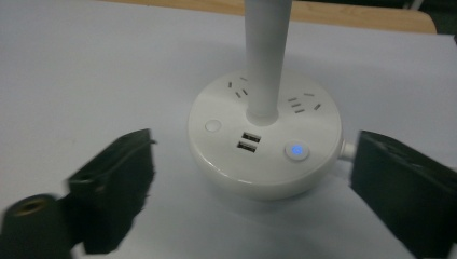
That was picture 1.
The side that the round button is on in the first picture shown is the right.
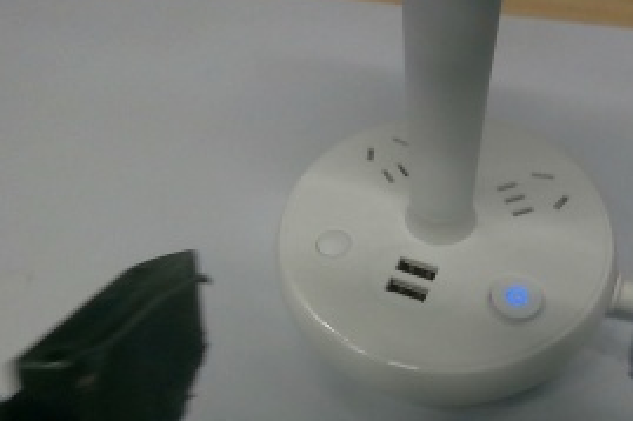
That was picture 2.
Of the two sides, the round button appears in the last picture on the right.
